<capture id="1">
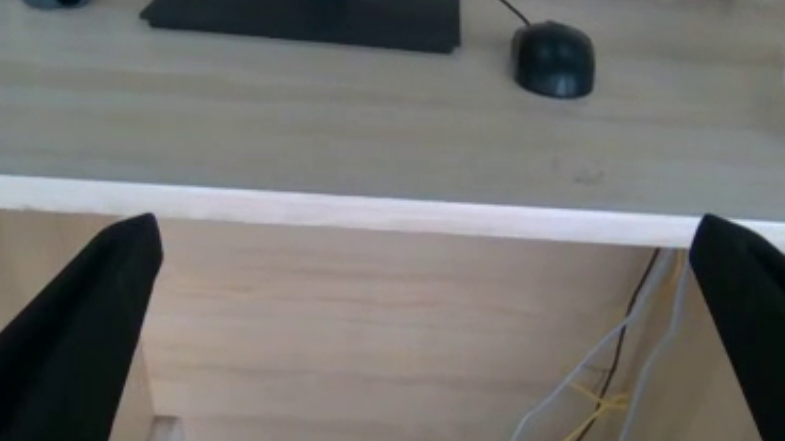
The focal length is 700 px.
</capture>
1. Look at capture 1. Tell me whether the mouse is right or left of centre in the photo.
right
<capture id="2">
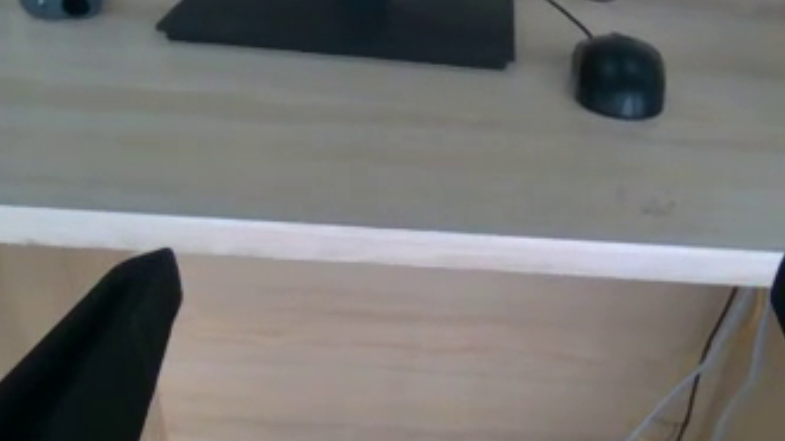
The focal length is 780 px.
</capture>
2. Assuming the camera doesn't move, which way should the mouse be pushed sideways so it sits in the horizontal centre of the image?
left
